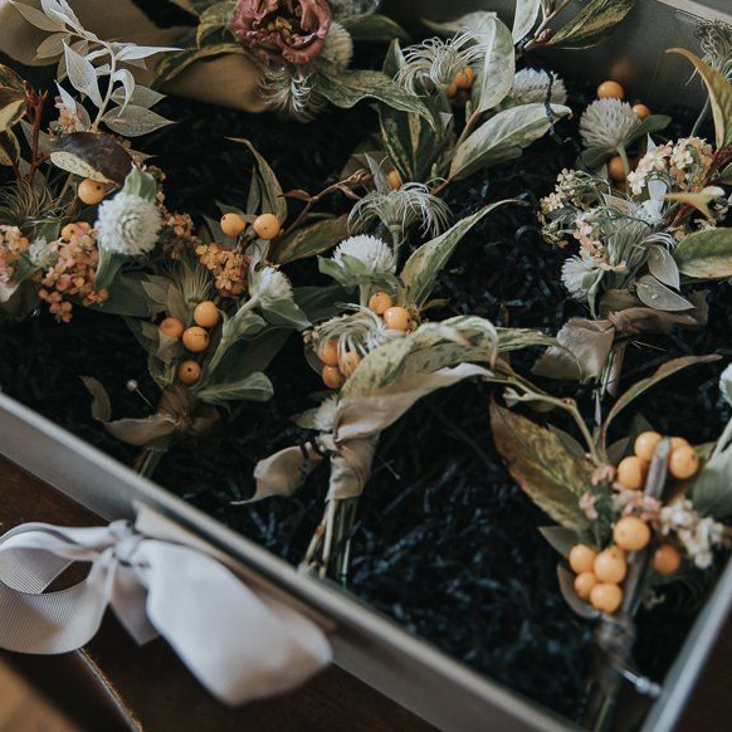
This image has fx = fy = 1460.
Quick question, how long is the pale pink flower cluster located at (73, 273), in millimetres? Roughly is fine.
35
What does the orange berry cluster located at (630, 527) measure lengthwise, in millimetres? Roughly is fine.
59
The pink rose bloom — depth, in millimetres? Roughly is fine.
562
Depth-wise, which is further back, the orange berry cluster located at (630, 527) or the floral buttonhole arrangement located at (287, 18)?
floral buttonhole arrangement
